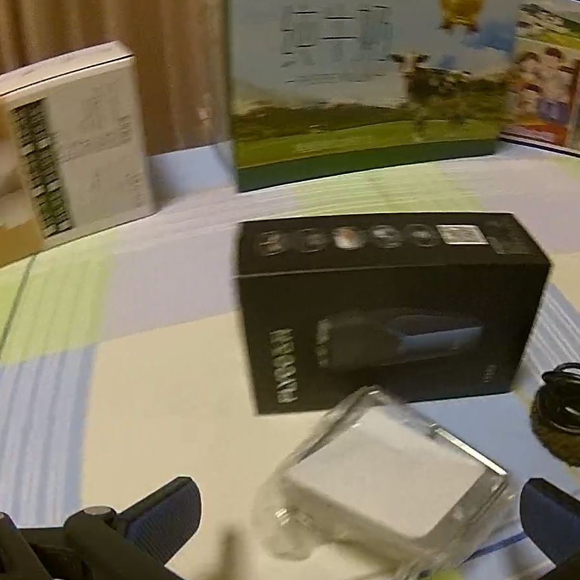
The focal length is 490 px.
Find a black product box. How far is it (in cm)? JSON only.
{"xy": [423, 306], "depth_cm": 19.3}
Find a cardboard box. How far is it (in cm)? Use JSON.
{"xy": [29, 161], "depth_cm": 26.9}
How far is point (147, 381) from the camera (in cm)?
23.7
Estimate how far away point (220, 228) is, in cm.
34.4
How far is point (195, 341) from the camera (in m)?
0.260
